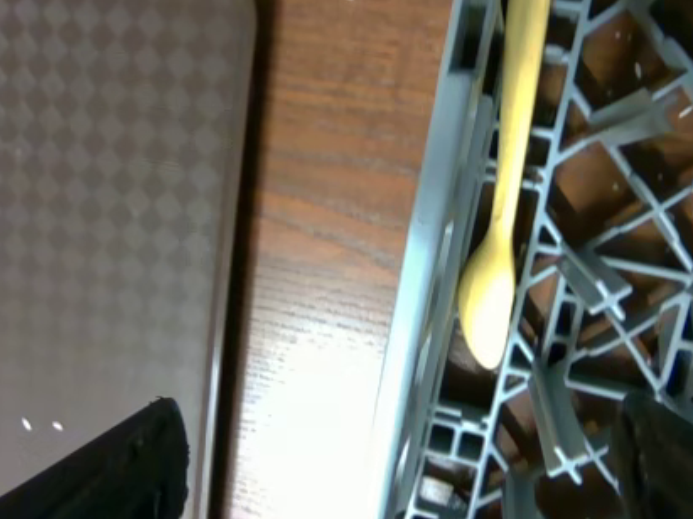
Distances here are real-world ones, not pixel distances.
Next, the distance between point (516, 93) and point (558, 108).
2.5 centimeters

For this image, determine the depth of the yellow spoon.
21.3 centimeters

